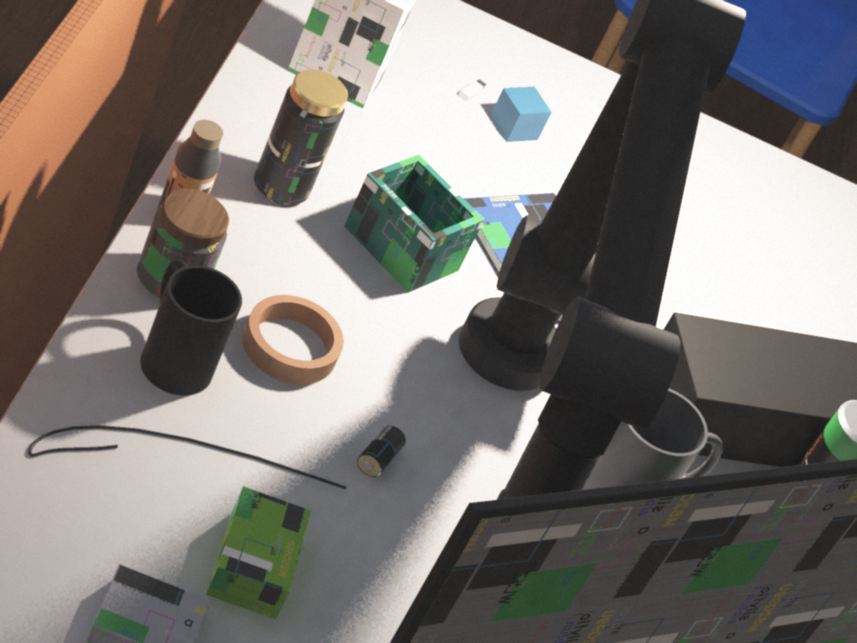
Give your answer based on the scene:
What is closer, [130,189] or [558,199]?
[558,199]

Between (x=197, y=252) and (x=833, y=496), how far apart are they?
2.360 ft

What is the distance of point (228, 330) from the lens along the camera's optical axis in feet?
6.176

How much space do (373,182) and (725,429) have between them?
1.431ft

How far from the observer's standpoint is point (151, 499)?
71.95 inches

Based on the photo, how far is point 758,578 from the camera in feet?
5.046

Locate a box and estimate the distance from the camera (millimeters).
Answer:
(147,611), 1712 millimeters

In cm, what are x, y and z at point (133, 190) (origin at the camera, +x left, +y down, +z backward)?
(50.1, -22.2, -350.8)

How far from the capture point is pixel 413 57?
241.3 cm

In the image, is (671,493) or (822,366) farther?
(822,366)

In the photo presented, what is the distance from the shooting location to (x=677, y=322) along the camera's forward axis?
2113 mm

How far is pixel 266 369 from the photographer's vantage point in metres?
1.977

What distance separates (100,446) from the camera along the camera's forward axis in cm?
184.5

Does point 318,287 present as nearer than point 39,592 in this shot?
No

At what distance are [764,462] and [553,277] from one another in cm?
32.6

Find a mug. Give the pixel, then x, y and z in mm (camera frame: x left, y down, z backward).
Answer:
(190, 327), at (215, 6, -1862)

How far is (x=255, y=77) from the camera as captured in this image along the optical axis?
2.287 metres

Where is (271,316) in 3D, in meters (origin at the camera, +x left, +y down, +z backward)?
(0.154, -0.005, -2.031)

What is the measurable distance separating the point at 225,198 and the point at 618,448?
493mm
